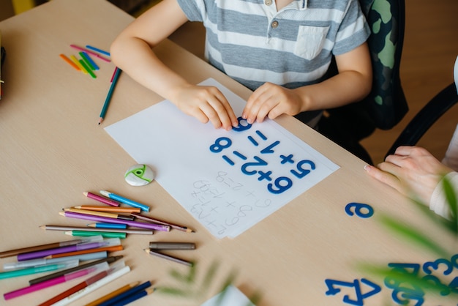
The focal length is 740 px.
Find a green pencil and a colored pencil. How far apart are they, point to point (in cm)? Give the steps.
Green pencil: pixel (96, 233), depth ~ 110.0 cm
Colored pencil: pixel (99, 230), depth ~ 110.4 cm
Difference in the image plane ~ 0.6 cm
Depth difference = 110.4 - 110.0 = 0.4 cm
Total distance = sqrt(difference in the image plane**2 + depth difference**2) = sqrt(0.6**2 + 0.4**2) = 0.7 cm
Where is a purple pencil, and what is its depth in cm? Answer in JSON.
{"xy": [115, 220], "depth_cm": 111.6}
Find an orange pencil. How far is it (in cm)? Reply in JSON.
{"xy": [87, 251], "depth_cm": 108.0}
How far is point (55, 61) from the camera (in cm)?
145.4
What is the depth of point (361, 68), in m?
1.475
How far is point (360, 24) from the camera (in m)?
1.443
